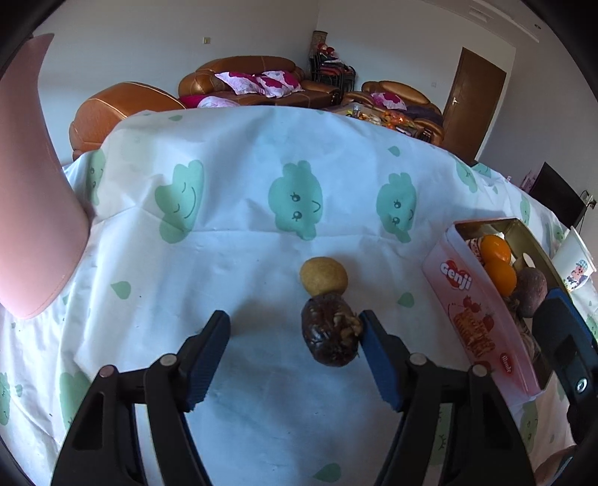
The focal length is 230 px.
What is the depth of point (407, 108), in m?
2.534
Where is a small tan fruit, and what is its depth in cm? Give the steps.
Position in the image: (322, 274)
Opposite edges: (300, 277), (347, 274)
Apparent span = √((347 - 300)² + (277 - 274)²) = 47 px
Actual span ≈ 2.8 cm
Depth = focal length × actual span / apparent span = 230 × 2.8 / 47 = 13.7 cm
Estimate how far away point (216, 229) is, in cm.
16.3
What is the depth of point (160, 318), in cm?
11.5
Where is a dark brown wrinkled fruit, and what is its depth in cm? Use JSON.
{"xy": [331, 328], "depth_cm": 9.5}
